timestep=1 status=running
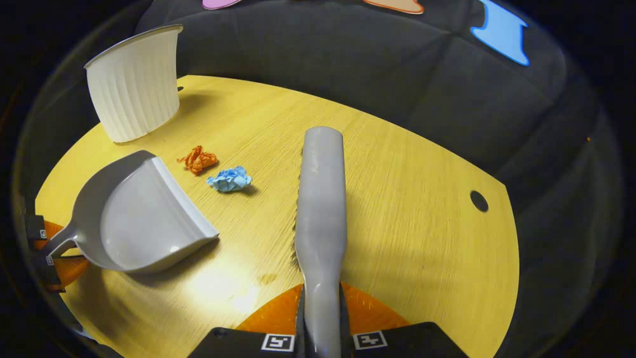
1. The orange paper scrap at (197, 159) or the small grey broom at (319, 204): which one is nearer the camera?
small grey broom
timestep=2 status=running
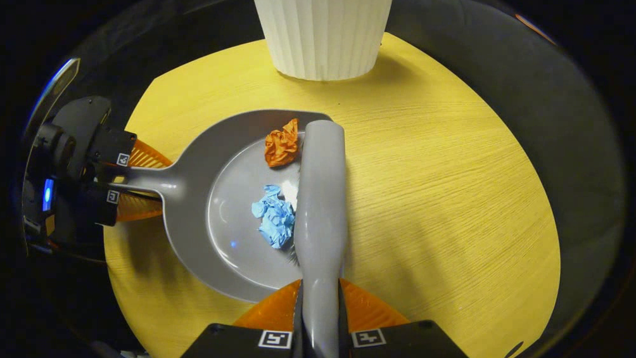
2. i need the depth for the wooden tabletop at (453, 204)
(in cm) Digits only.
21.8
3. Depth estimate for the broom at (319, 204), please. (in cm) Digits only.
12.0
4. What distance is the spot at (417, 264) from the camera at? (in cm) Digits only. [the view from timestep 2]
19.0
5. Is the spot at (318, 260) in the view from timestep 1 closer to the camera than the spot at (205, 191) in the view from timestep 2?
Yes.
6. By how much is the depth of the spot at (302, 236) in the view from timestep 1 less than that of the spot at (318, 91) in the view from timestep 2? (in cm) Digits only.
19.9
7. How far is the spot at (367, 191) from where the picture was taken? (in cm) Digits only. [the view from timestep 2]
23.0
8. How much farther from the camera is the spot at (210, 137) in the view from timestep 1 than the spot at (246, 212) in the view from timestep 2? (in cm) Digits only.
12.3
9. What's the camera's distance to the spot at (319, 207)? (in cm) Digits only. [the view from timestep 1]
12.3
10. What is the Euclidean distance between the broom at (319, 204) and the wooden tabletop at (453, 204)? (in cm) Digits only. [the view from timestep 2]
19.9
